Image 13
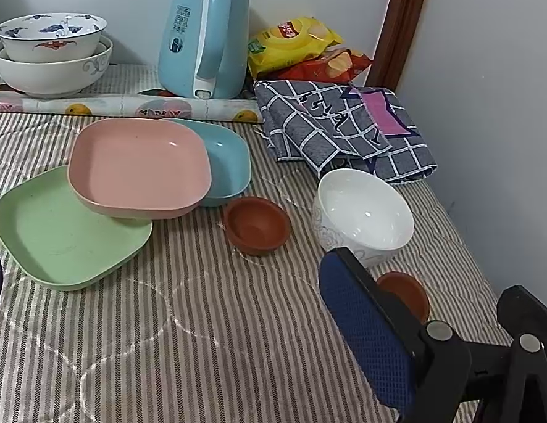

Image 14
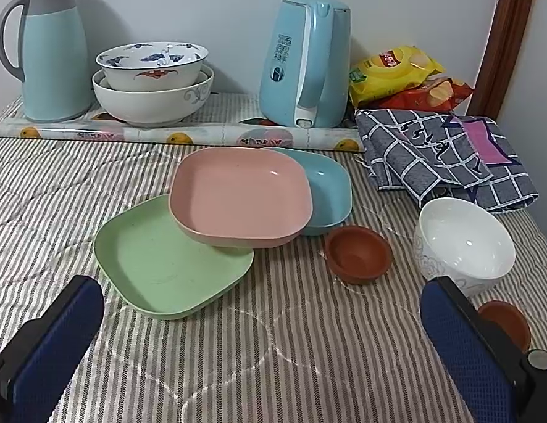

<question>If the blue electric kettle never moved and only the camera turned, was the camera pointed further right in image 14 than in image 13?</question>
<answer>no</answer>
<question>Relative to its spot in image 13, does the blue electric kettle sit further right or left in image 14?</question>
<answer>right</answer>
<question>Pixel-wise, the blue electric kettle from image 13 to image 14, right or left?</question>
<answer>right</answer>
